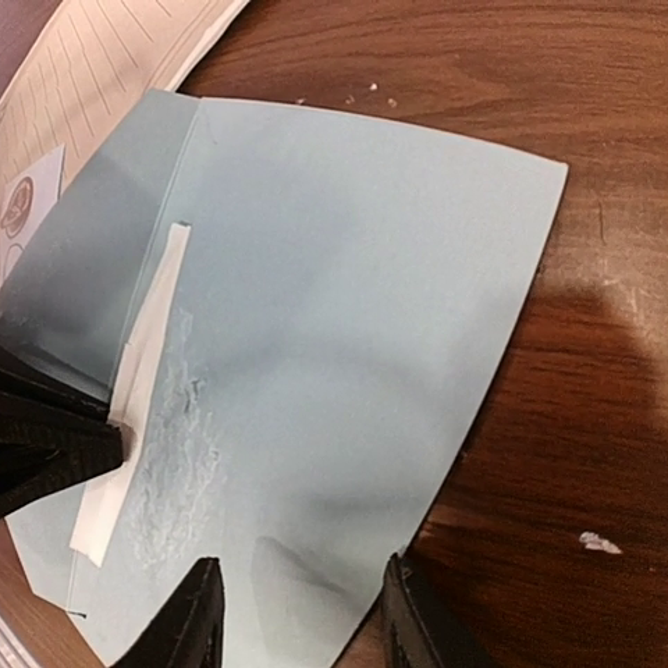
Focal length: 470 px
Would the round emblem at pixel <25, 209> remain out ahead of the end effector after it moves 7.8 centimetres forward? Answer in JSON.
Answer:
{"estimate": true}
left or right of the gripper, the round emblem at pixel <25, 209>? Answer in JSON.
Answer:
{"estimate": "left"}
